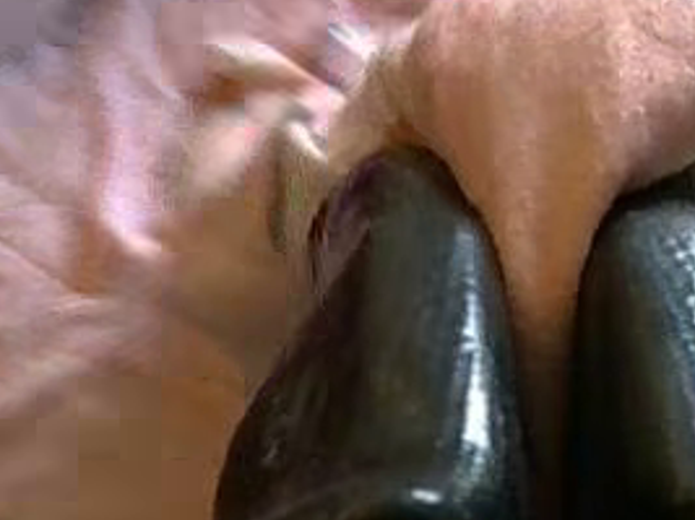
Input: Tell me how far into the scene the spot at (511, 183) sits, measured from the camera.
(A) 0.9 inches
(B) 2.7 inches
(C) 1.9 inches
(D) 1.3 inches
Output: (B) 2.7 inches
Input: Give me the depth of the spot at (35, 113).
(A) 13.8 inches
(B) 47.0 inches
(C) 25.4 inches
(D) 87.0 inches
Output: (C) 25.4 inches
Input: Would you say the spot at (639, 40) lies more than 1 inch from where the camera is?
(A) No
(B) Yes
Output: (B) Yes
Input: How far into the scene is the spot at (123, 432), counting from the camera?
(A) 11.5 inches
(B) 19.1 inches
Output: (B) 19.1 inches
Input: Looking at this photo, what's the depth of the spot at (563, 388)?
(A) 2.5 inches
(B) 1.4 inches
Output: (A) 2.5 inches
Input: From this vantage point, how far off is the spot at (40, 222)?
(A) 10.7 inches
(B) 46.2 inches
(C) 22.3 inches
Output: (C) 22.3 inches
